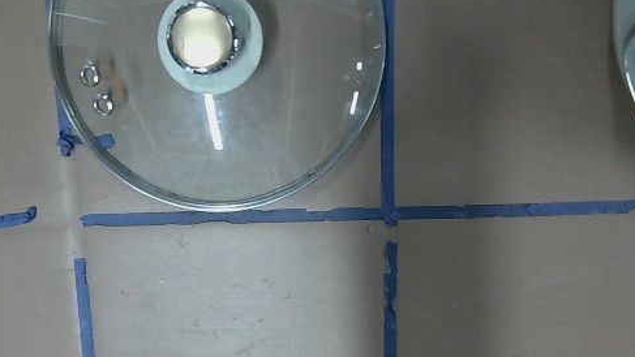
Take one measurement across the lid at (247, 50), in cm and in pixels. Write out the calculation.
True span ≈ 24.1 cm
Edges: (50, 50), (383, 50)
Apparent span = 383 − 50 = 333 px
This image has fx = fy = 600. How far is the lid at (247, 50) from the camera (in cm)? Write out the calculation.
Depth = focal length × true span / apparent span = 600 × 24.1 / 333 = 43.4 cm
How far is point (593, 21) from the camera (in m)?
0.422
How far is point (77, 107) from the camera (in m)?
0.447
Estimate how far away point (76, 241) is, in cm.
46.6
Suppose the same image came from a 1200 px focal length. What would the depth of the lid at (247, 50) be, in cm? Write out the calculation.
Depth = focal length × true span / apparent span = 1200 × 24.1 / 333 = 86.8 cm
